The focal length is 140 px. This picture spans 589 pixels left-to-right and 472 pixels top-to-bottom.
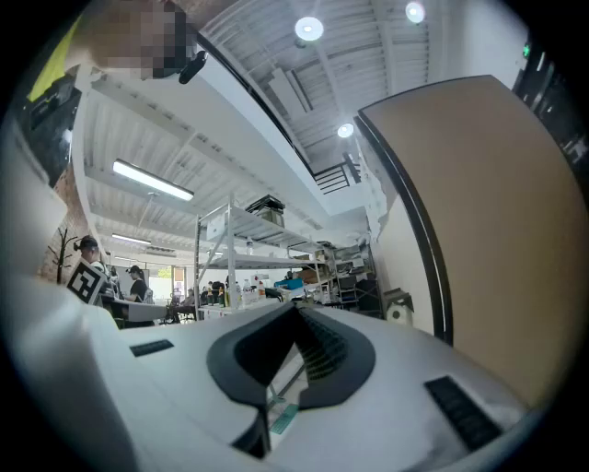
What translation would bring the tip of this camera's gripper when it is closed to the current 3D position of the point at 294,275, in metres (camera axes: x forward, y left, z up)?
(2.128, 0.029, -0.617)

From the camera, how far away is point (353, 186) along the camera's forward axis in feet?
10.365

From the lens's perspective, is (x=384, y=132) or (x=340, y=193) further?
(x=340, y=193)

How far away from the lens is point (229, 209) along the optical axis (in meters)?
1.075

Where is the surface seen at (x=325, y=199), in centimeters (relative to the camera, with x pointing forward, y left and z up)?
(342.4, -73.8, 88.5)

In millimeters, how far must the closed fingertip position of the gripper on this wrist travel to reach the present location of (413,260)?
517

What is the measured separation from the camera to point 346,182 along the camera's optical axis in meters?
3.536

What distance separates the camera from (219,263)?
1269 mm

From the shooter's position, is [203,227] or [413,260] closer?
[413,260]

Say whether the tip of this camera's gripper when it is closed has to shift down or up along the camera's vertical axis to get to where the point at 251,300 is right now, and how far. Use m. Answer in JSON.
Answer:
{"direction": "down", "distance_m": 0.512}

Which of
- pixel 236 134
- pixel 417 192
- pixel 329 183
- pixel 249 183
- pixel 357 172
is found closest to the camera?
pixel 417 192

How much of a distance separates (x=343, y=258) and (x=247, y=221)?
334.2 cm

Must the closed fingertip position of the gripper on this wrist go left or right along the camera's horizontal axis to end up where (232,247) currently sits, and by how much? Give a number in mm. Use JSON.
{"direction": "left", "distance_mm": 473}

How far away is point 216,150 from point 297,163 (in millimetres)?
1174

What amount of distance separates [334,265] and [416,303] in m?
3.681

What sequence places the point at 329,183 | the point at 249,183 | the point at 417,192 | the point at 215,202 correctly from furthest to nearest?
the point at 329,183, the point at 215,202, the point at 249,183, the point at 417,192

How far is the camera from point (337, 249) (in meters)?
4.153

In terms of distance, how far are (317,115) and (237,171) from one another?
3.720 m

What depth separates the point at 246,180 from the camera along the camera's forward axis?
2.060 m

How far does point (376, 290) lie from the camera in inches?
100.45

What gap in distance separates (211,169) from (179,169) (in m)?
0.506

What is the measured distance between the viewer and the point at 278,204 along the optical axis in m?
1.846

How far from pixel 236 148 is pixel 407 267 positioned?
1.668 m

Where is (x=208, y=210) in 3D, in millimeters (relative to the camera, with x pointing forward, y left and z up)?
(2826, 1989, 540)

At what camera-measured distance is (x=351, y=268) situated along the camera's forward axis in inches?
150.70

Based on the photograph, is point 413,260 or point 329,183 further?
point 329,183

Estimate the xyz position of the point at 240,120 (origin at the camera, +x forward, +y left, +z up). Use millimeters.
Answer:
(959, 482, 990)
